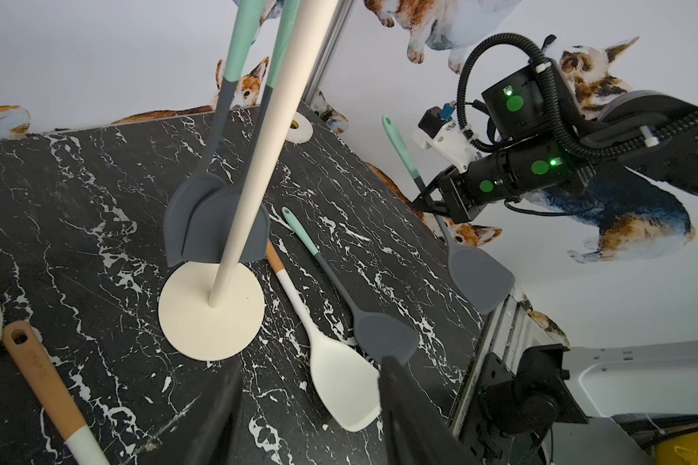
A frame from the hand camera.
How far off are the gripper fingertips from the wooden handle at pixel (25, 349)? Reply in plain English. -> Distance is 13.4 inches.
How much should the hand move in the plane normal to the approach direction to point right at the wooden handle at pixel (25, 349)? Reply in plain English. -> Shift 10.9 inches to the left and 5.8 inches down.
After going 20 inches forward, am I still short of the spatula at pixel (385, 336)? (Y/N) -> N
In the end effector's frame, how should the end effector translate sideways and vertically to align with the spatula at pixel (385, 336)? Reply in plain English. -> The in-plane displacement from the gripper axis to the spatula at pixel (385, 336) amounts to 4.5 inches to the right and 11.1 inches down.
